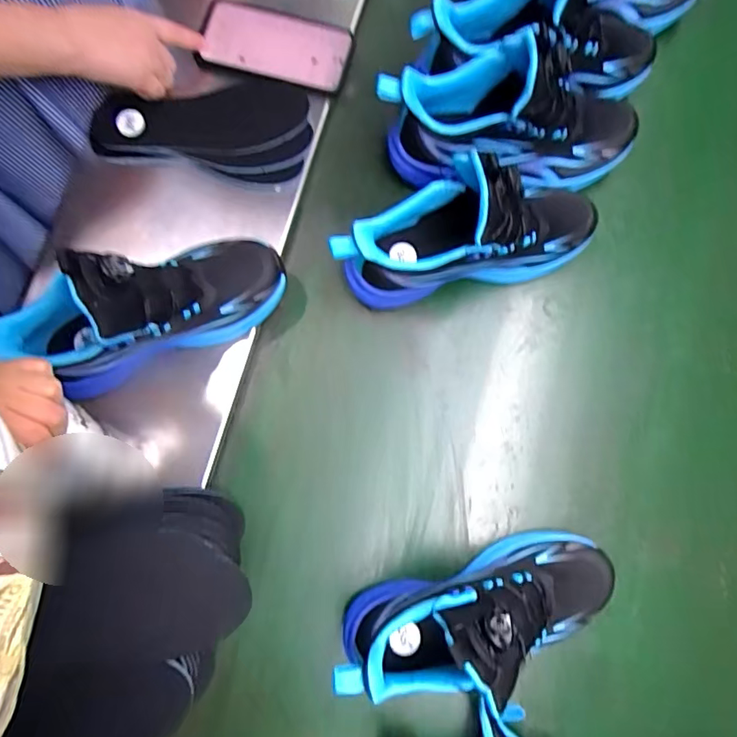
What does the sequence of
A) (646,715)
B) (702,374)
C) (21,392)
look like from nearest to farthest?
(21,392) → (646,715) → (702,374)

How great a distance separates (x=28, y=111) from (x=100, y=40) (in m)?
0.106

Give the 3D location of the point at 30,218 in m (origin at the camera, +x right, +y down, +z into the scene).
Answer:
(-0.383, -0.170, 0.581)

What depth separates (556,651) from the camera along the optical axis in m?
0.487

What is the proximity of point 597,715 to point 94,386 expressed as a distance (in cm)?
55.7

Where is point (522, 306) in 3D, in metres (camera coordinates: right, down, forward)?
(0.161, -0.065, 0.535)

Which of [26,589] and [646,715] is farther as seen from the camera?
[646,715]

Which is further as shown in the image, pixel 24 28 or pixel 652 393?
pixel 652 393

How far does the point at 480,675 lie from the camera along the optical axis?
355 millimetres

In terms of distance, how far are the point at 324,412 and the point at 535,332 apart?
0.234m

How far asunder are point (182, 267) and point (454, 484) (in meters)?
0.331

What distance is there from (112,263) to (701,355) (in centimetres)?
55.7

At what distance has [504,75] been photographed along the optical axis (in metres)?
0.484

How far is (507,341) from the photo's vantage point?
53.0 centimetres

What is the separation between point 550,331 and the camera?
533 mm

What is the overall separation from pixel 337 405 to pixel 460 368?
133 millimetres

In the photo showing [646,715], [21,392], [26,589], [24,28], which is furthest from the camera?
[646,715]

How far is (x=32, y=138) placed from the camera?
51.9cm

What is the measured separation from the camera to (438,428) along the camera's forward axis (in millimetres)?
526

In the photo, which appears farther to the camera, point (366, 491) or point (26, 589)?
point (366, 491)

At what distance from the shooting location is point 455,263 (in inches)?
17.83

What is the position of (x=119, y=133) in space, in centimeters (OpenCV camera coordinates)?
(-25.6, -24.1, 52.7)

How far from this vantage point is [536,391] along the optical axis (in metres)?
0.526
